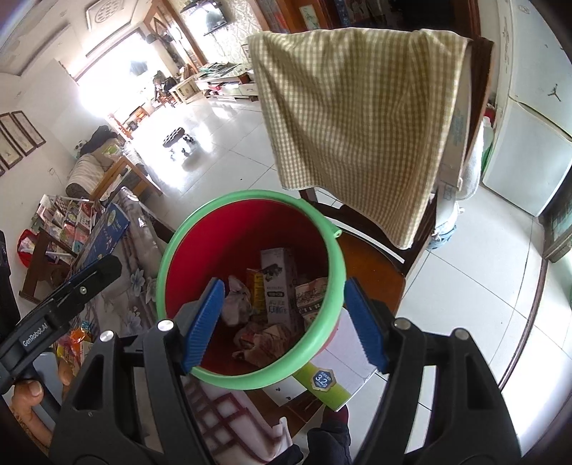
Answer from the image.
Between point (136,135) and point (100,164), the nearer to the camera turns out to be point (100,164).
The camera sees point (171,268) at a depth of 28 centimetres.
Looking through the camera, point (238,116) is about 229 centimetres away.
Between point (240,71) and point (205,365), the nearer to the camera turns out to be point (205,365).
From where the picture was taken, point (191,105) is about 339 centimetres away.
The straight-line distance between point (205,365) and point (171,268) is 15 centimetres.
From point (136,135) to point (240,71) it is 330 centimetres.
